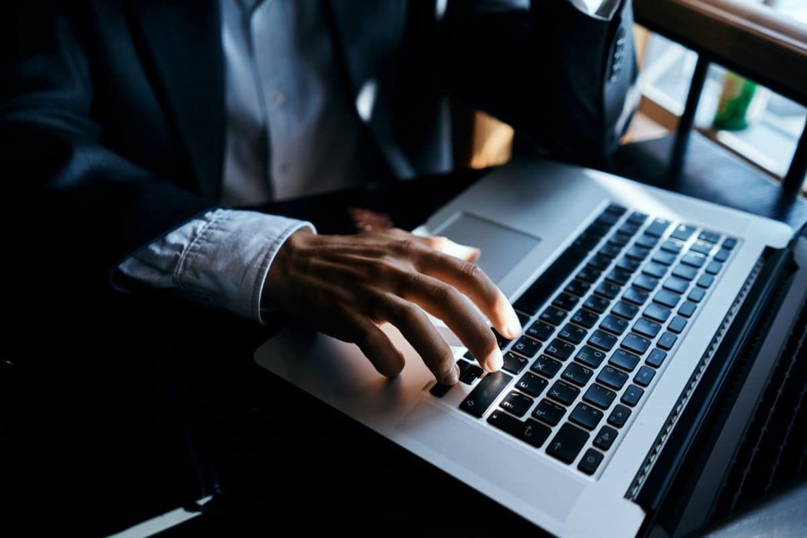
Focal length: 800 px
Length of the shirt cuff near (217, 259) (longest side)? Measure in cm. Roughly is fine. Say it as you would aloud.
fifteen centimetres
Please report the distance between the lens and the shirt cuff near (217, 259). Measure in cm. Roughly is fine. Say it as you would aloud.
fifty-nine centimetres
